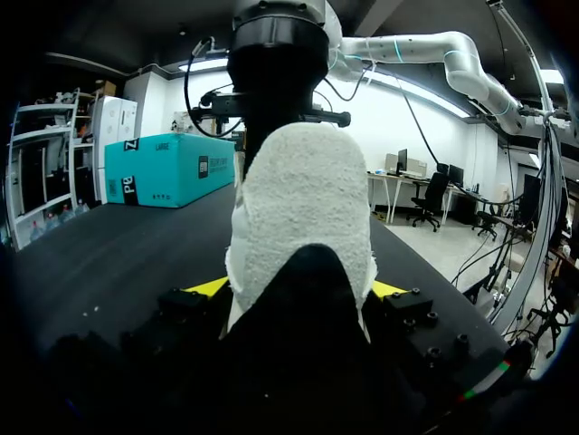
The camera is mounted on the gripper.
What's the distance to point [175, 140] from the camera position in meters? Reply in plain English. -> Looks like 0.30 metres.
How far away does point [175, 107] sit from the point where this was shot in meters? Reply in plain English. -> 2.69 metres, roughly.
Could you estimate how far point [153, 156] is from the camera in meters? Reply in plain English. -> It's roughly 0.31 metres from the lens.
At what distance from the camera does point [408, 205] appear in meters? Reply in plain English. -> That's 3.20 metres.
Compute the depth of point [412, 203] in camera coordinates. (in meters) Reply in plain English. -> Close to 3.18 metres.
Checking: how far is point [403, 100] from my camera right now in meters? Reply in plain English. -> The camera is 2.74 metres from point [403, 100].
